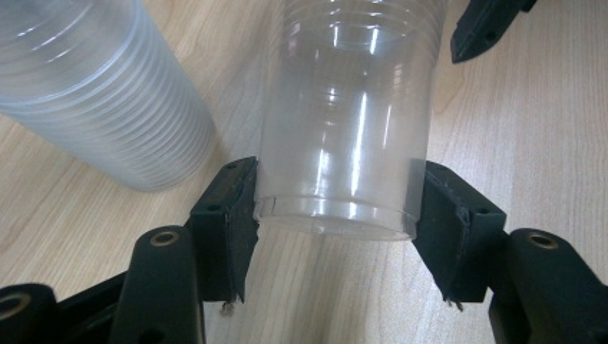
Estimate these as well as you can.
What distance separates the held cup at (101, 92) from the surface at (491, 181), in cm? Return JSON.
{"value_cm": 19.6}

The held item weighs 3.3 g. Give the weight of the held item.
3.3 g

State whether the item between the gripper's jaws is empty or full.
It is empty.

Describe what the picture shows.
A black robotic gripper holds a clear plastic cup above a light wood-grain surface, with a stack of similar cups to the left.

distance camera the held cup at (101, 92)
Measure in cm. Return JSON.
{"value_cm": 11.5}

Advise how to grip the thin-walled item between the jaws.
Gently, to avoid crushing it.

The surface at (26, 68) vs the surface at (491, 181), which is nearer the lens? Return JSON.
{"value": "surface at (26, 68)"}

